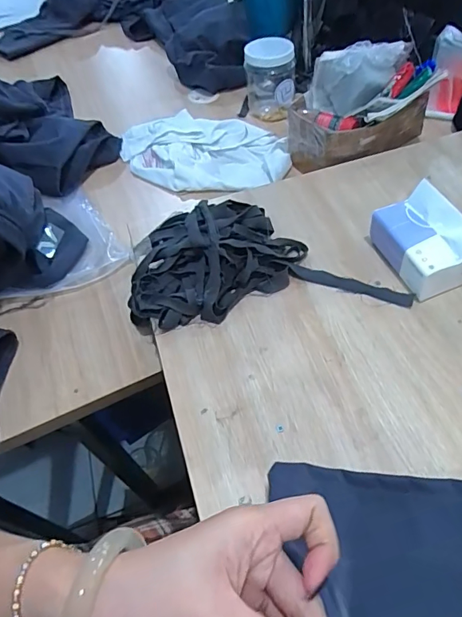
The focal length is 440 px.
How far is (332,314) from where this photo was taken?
0.521 meters

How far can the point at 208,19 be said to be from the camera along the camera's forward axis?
944 mm

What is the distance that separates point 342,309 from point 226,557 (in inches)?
13.92

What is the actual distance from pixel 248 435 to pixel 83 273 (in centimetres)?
34.6

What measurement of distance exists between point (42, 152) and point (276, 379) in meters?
0.572

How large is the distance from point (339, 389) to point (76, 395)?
313mm

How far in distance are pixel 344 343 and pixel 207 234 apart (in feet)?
0.700

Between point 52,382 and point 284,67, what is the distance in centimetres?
64.3

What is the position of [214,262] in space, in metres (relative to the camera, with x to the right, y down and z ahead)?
(-0.019, -0.057, 0.547)

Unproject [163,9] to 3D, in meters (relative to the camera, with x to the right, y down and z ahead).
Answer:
(-0.171, -0.764, 1.125)

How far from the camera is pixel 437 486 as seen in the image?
393 millimetres

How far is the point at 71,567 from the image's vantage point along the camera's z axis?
0.772ft

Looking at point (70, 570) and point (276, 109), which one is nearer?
point (70, 570)

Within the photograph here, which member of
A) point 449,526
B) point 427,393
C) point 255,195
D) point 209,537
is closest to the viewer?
point 209,537

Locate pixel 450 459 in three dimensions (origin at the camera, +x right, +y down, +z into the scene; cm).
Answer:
(21.2, 14.6, 41.6)

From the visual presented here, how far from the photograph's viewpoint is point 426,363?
0.475 meters

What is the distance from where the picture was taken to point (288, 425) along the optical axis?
1.489 ft

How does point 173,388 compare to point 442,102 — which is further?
point 442,102

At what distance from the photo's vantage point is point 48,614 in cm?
22.8

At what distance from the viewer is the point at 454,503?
15.02 inches

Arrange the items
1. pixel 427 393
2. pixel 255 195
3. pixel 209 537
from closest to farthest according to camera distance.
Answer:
pixel 209 537, pixel 427 393, pixel 255 195

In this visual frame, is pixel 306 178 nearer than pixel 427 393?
No

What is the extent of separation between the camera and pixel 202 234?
1.813 feet
